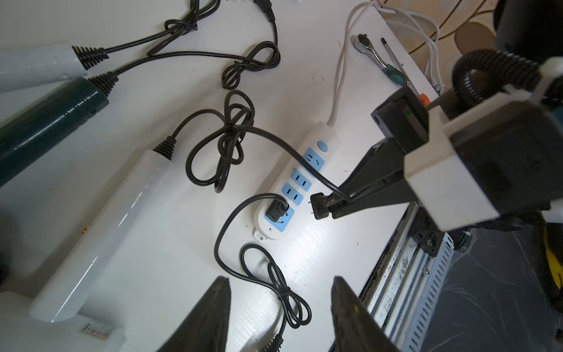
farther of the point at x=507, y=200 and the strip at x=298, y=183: The strip at x=298, y=183
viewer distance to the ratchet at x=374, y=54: 16.3 inches
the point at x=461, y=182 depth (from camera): 3.3 inches
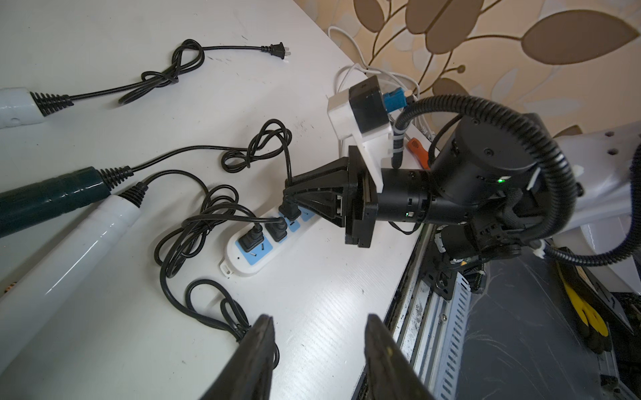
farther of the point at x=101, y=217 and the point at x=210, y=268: The point at x=210, y=268
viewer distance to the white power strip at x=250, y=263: 10.7 inches
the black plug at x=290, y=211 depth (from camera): 11.4 inches
